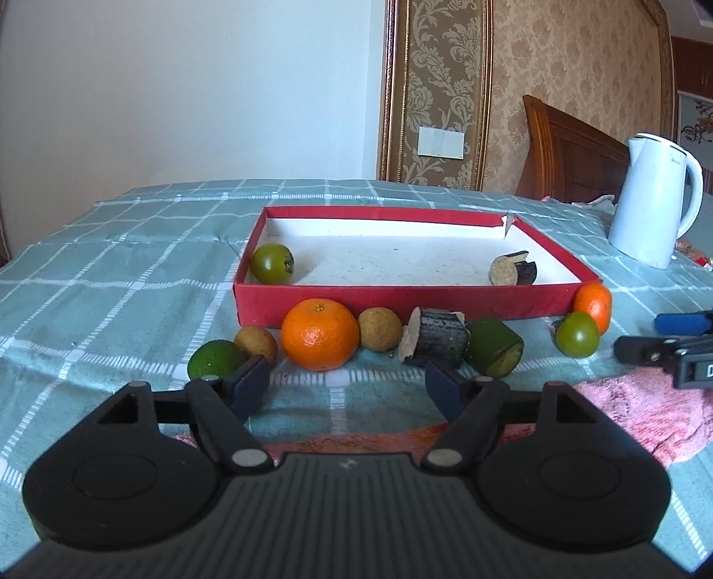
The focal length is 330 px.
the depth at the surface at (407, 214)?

around 38.9 centimeters

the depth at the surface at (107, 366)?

around 16.5 centimeters

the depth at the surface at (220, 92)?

around 75.0 centimeters

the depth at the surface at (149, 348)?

around 18.8 centimeters

